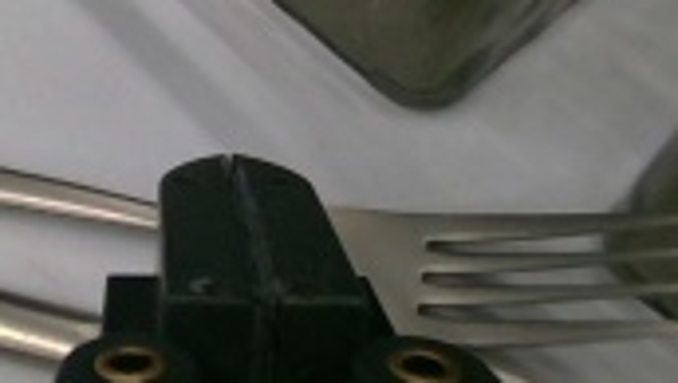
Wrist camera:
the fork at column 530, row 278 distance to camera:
15.4 cm.
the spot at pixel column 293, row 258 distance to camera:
8.0 cm.
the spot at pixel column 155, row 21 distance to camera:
17.4 cm.
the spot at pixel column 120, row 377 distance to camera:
6.5 cm.
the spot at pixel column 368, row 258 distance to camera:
15.0 cm.
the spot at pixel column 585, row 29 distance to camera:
18.3 cm.
